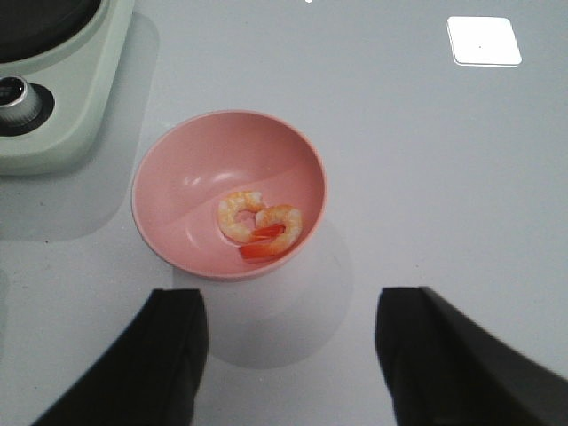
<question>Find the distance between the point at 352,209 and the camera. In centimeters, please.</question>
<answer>36.4 centimeters</answer>
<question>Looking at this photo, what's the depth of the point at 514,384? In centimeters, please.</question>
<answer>7.3 centimeters</answer>
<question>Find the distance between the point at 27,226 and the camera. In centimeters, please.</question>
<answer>35.3 centimeters</answer>
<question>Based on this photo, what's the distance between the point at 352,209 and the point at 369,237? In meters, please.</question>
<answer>0.028 meters</answer>
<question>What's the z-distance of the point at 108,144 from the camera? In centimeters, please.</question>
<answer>39.4 centimeters</answer>
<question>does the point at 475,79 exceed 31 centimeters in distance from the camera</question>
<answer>yes</answer>
